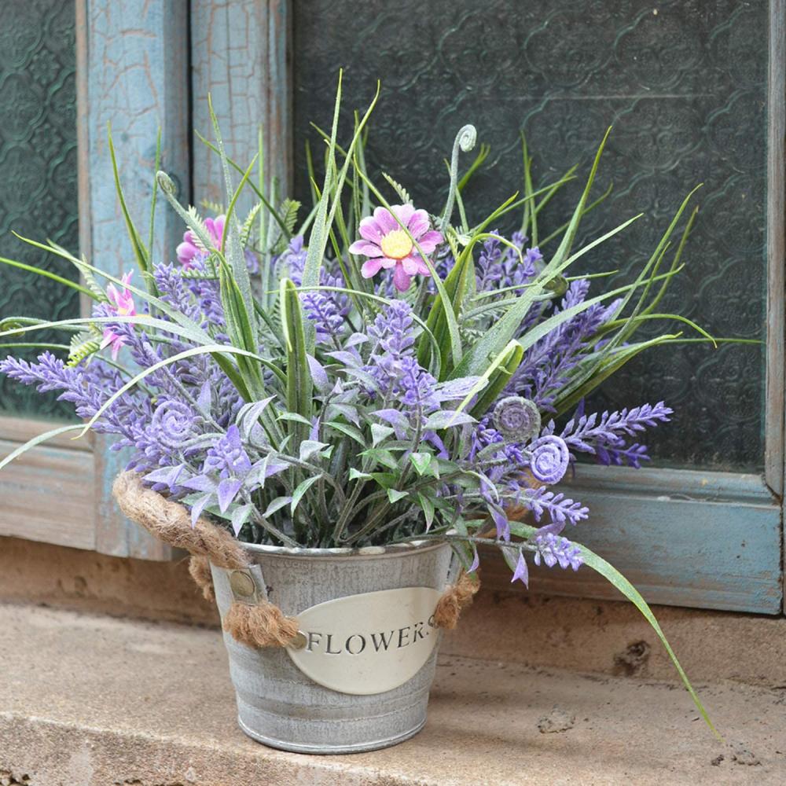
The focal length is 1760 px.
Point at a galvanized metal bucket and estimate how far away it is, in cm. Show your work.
Location: (301, 696)
Opposite edges: (289, 748), (367, 548)
Apparent size = √((367 - 289)² + (748 - 548)²) = 215 px
True size ≈ 13.0 cm
Depth = focal length · true size / apparent size = 1760 · 13.0 / 215 = 106.4 cm
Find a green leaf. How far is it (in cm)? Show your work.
Location: (634, 600)
Opposite edges: (516, 522), (721, 739)
Apparent size = √((721 - 516)² + (739 - 522)²) = 299 px
True size ≈ 16.7 cm
Depth = focal length · true size / apparent size = 1760 · 16.7 / 299 = 98.3 cm
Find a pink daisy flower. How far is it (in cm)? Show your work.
Location: (396, 244)
Opposite edges: (350, 253), (434, 229)
Apparent size = √((434 - 350)² + (253 - 229)²) = 87 px
True size ≈ 5.1 cm
Depth = focal length · true size / apparent size = 1760 · 5.1 / 87 = 103.2 cm
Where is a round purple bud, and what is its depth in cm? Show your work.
Location: (517, 419)
Opposite edges: (499, 402), (536, 435)
Apparent size = √((536 - 499)² + (435 - 402)²) = 50 px
True size ≈ 2.8 cm
Depth = focal length · true size / apparent size = 1760 · 2.8 / 50 = 98.6 cm
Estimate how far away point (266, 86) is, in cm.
125.1
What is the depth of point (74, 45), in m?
1.319
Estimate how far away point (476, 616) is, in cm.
127.6
